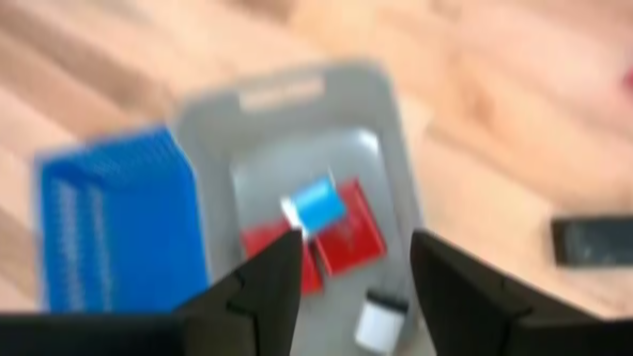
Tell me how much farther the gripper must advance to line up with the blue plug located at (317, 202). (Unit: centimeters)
10.4cm

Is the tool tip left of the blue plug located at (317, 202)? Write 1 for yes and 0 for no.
0

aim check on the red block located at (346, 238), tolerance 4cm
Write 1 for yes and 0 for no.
0

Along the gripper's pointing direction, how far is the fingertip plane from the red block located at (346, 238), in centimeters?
11.6cm

